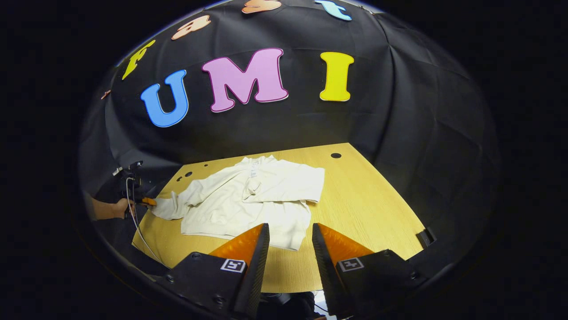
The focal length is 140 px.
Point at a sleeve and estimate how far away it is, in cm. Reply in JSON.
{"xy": [289, 181], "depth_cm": 55.2}
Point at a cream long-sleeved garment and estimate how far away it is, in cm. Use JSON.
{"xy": [257, 192], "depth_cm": 52.8}
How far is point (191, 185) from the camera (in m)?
0.586
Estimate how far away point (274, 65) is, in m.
0.476
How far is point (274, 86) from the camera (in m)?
0.544
